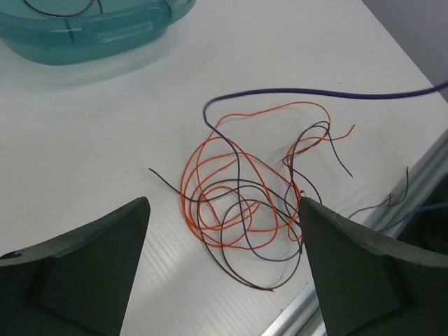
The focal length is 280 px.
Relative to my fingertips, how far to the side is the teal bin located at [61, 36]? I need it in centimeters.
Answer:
left: 14.2
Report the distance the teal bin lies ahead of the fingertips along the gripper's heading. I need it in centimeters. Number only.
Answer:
16.0
